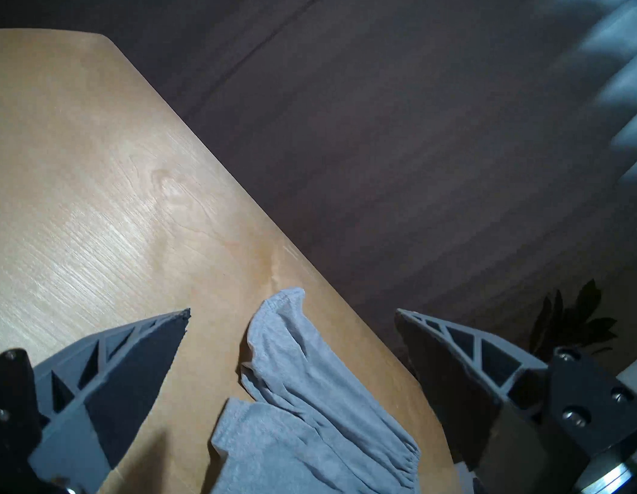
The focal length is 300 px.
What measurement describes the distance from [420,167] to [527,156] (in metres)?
0.431

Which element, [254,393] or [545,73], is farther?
[545,73]

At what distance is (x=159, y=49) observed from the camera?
827 millimetres

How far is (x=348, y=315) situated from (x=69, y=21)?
131.0 cm

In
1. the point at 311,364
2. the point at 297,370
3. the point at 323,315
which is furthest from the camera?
the point at 323,315

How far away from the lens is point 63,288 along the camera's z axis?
17.3cm

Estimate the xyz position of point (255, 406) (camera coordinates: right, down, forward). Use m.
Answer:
(-0.056, 0.147, 0.260)

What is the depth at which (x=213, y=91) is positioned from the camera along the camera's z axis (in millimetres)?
912

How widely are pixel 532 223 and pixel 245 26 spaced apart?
4.381ft

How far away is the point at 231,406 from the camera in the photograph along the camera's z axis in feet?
0.787

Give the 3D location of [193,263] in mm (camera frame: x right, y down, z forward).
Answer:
(-135, 18, 308)

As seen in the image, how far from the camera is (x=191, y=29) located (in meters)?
0.806

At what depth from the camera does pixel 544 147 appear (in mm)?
1041

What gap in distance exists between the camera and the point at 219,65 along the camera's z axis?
87.1 centimetres

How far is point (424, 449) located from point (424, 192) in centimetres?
84.4

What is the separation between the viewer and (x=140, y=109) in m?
0.370

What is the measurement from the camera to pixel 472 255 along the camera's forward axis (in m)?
1.258

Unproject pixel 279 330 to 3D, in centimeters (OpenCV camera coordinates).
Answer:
(-4.7, 10.2, 35.7)

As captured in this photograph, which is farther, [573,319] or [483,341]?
[573,319]

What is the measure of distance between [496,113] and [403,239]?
22.62 inches

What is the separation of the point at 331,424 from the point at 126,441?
31.7 cm

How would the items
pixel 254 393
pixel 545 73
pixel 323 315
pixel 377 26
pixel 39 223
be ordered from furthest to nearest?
pixel 545 73
pixel 377 26
pixel 323 315
pixel 254 393
pixel 39 223

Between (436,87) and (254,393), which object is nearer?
(254,393)
